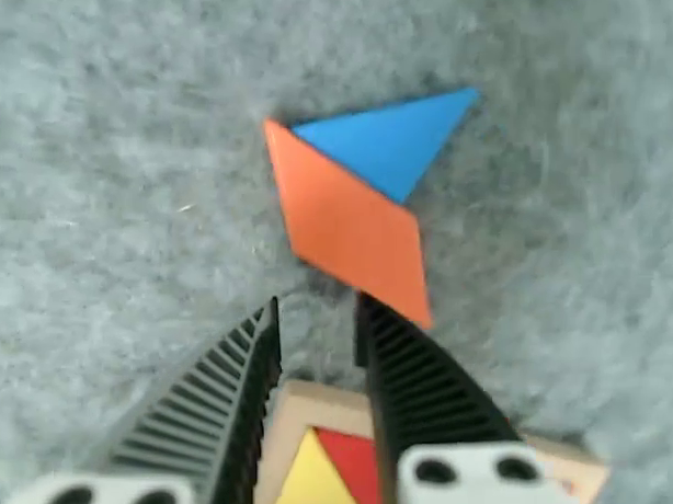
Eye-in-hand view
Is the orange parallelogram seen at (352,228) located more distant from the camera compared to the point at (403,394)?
Yes.
